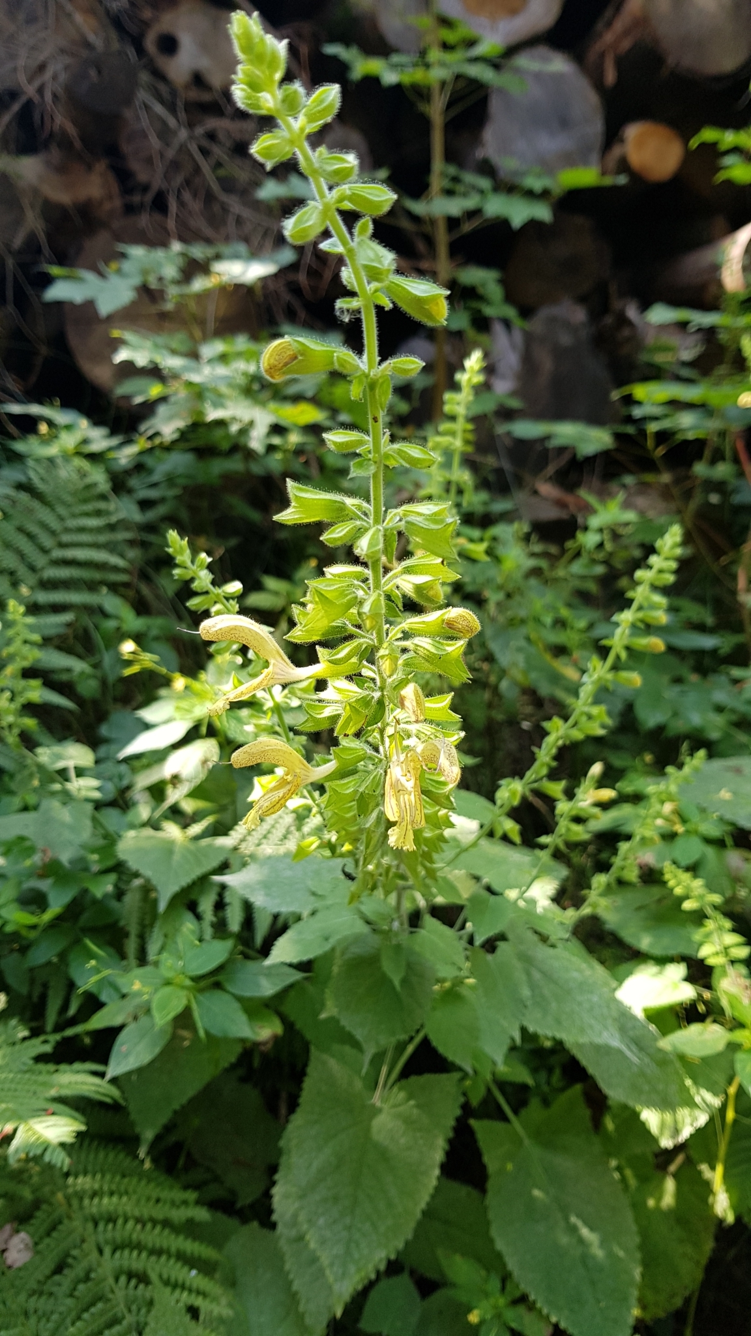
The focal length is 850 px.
Which is farther from the spot the photo was taken from, the serrated green leaf located at (364, 1166) or the sticky sage plant located at (374, 582)? Reply in plain English.
=> The serrated green leaf, by depth.
